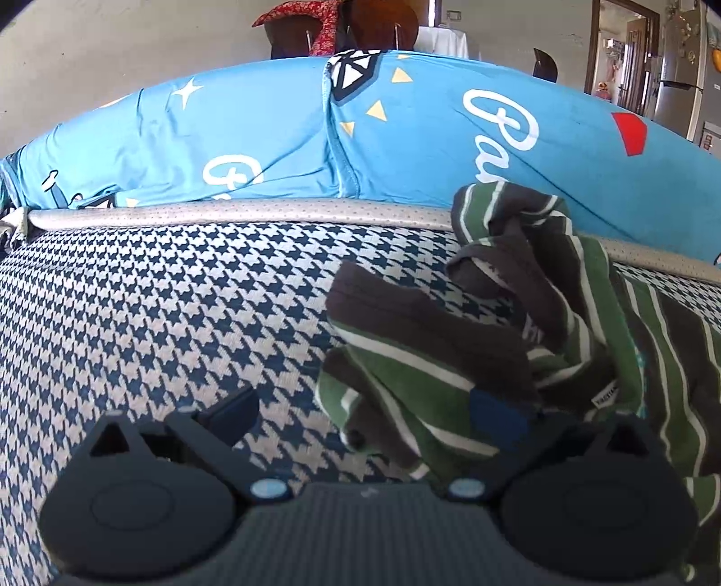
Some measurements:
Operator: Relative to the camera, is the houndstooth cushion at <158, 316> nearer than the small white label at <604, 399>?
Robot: no
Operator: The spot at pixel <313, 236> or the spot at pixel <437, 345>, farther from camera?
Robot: the spot at pixel <313, 236>
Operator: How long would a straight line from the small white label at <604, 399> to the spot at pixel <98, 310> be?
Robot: roughly 41.3 cm
